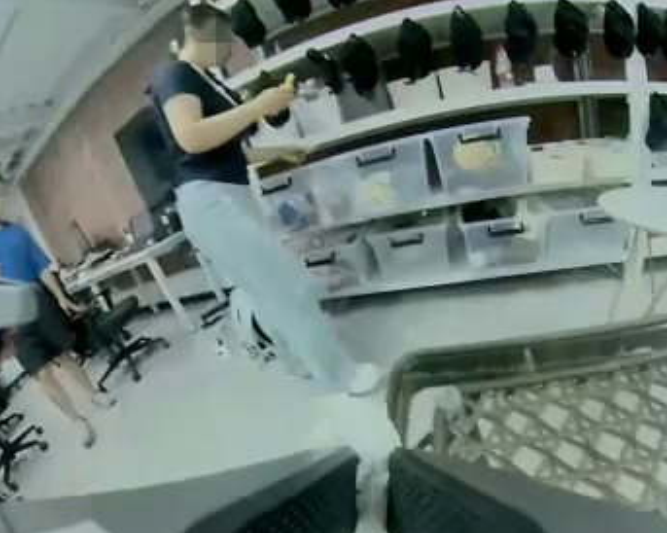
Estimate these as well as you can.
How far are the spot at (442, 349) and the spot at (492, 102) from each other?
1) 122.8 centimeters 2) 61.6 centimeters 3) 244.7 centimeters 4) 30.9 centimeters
1
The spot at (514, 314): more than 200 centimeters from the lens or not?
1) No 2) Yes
1
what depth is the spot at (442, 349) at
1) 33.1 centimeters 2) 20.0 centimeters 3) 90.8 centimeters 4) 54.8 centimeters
1
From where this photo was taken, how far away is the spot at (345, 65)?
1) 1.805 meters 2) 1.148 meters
2
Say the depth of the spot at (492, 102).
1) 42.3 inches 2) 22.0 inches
1
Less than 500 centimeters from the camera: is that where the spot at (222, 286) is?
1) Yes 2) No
1
